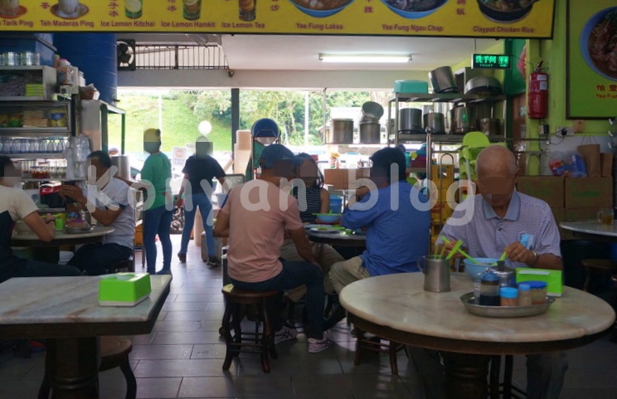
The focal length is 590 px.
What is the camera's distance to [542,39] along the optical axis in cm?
631

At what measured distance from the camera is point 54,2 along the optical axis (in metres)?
5.69

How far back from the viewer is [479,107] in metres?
8.34

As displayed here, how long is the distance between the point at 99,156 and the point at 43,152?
1.76 meters

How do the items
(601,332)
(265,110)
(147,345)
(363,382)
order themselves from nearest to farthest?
(601,332) → (363,382) → (147,345) → (265,110)

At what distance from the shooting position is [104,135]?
24.8ft

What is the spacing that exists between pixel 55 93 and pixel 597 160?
5.90 metres

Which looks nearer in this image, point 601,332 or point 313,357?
point 601,332

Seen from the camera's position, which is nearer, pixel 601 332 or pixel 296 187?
pixel 601 332

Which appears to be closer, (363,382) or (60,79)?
(363,382)

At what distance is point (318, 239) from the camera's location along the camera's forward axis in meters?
4.75

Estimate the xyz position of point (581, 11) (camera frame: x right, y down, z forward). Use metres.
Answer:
(2.89, -1.99, 6.31)

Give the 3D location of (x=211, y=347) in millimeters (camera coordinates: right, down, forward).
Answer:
(-759, 1163, 4613)

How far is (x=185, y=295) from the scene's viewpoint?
6.39 m

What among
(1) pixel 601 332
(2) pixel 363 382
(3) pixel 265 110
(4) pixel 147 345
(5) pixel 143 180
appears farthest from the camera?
(3) pixel 265 110

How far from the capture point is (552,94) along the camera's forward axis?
650cm

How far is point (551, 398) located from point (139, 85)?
1090 centimetres

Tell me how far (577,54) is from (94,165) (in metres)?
5.05

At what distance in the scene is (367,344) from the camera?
4293mm

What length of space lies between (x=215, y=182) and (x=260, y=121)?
2221 millimetres

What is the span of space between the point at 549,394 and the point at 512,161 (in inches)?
43.3

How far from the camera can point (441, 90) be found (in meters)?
7.84

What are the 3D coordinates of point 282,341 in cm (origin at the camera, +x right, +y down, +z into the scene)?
(-21, 114, 478)
